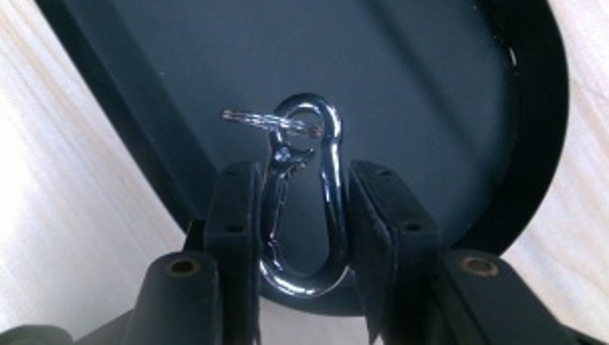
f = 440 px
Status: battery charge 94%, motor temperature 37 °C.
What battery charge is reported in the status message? The reported battery charge is 94%.
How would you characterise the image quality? Somewhat soft and low in resolution
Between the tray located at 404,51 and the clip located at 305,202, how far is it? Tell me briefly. Close to 8 cm.
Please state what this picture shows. The picture shows a shiny metal carabiner with a ring attached, positioned between two black gripper fingers above a dark tray.
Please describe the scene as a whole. A black two-fingered gripper extends from the bottom of the view, with a silver carabiner between its fingers. A small metal ring is looped through the top of the carabiner. Beneath them is a dark tray with a rounded end, resting on a pale surface with a wood-like grain.
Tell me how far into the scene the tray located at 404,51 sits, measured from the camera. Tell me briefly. 19 cm or so.
